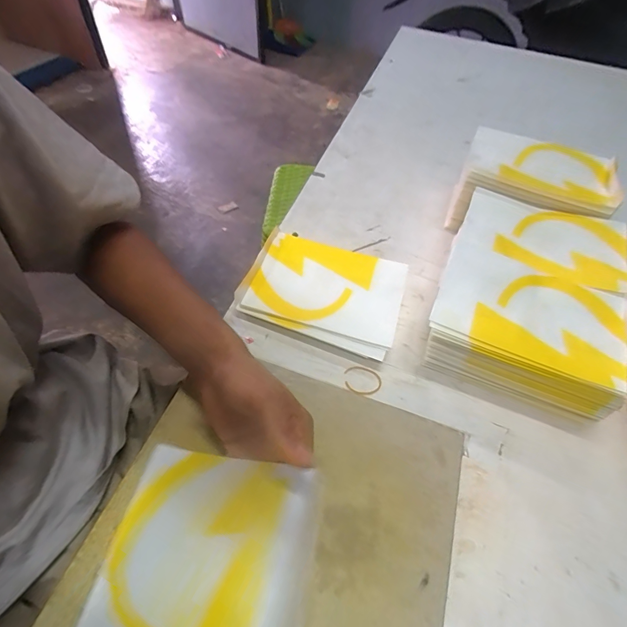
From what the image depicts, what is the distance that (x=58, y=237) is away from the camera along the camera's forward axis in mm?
327

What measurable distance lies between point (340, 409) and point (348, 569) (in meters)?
0.133

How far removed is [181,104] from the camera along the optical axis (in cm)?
209.9

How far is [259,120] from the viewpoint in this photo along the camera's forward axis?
2036 millimetres

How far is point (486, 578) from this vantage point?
0.294 meters

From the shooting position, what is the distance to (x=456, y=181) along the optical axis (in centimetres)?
62.1

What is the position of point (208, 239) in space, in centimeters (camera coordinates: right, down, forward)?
(-43.3, -30.5, 150.1)

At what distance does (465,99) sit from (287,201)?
449 millimetres

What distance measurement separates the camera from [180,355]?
329 millimetres

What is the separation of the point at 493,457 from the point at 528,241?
0.807 feet

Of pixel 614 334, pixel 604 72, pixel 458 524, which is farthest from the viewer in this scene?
pixel 604 72

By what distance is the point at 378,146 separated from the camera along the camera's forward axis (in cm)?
66.8

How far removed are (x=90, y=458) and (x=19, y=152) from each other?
0.997ft

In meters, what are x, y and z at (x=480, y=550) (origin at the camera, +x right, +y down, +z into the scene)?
(0.141, 0.200, 0.305)

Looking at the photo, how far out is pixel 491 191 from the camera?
1.552 ft

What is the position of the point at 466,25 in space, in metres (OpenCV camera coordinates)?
(0.640, -1.200, 1.552)

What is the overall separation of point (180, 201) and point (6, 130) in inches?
56.13

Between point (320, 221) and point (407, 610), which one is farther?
point (320, 221)

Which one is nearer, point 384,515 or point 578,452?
point 384,515

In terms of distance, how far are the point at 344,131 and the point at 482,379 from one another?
1.737 ft

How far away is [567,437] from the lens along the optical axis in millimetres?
366

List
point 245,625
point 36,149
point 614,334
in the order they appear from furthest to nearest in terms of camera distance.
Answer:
point 614,334 > point 36,149 > point 245,625

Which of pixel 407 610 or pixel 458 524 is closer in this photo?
pixel 407 610
